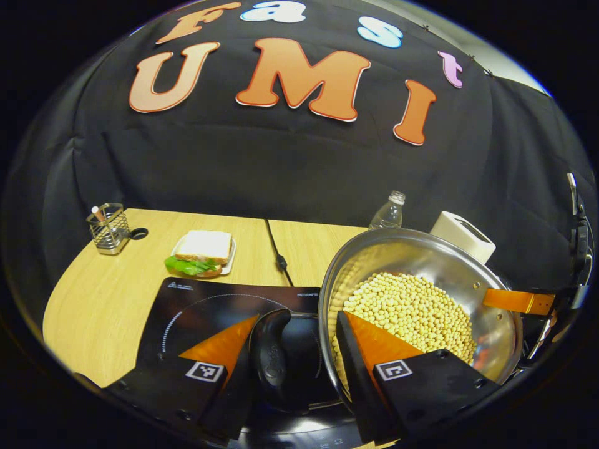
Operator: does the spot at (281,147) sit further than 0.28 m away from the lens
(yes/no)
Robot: yes
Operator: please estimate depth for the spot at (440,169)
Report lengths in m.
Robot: Around 0.625 m.
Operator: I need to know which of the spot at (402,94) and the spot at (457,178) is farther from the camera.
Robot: The spot at (457,178), by depth.
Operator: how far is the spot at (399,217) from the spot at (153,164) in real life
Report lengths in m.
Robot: Approximately 0.679 m.
